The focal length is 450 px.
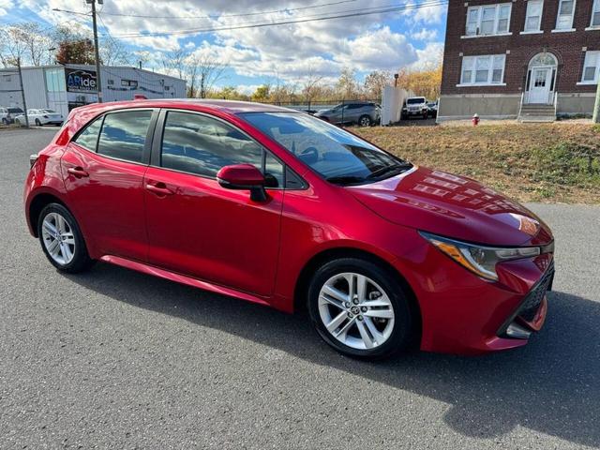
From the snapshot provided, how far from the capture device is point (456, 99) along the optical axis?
1076 inches

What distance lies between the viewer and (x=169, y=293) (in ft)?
13.3

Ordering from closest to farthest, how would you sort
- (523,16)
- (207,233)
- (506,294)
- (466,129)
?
(506,294)
(207,233)
(466,129)
(523,16)

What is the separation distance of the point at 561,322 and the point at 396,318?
1.62 meters

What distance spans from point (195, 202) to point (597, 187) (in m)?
9.03

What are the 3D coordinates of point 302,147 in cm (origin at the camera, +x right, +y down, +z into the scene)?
(2, -58, 336)

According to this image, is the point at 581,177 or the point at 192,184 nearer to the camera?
the point at 192,184

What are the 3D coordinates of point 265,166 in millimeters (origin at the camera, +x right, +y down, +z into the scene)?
(-242, -414, 3191)

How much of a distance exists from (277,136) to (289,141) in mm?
97

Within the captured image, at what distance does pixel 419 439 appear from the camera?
2.32m

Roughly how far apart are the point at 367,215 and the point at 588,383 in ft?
5.53

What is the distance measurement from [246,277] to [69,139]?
2.42 meters

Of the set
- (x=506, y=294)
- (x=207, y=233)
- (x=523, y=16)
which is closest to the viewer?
(x=506, y=294)

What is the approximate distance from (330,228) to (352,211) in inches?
6.9

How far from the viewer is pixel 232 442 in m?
2.29

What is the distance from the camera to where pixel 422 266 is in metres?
2.62

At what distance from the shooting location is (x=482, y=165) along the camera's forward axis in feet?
37.0

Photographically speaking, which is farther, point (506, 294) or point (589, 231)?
point (589, 231)

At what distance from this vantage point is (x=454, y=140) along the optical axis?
546 inches

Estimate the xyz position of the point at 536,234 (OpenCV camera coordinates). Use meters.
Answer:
(1.54, 0.06, 2.94)

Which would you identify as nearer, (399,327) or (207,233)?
(399,327)

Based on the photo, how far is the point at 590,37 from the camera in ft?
78.4

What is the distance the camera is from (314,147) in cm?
348
